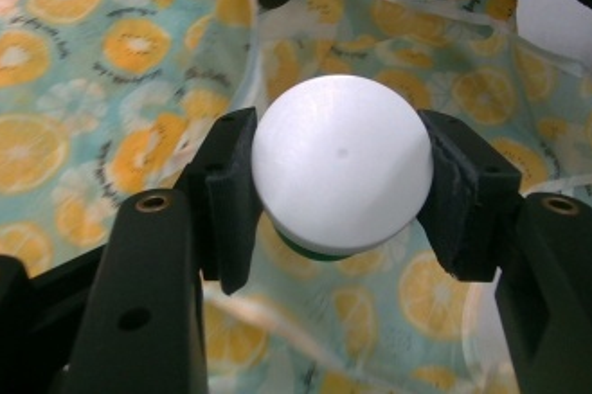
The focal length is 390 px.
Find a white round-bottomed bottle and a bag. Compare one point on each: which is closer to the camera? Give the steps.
White round-bottomed bottle: pixel (340, 166), depth ≈ 8.1 cm
Bag: pixel (36, 143), depth ≈ 24.3 cm
Compare the depths: 8.1 < 24.3
Answer: white round-bottomed bottle
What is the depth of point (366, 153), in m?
0.082
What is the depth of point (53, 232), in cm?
22.3
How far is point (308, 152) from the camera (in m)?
0.082
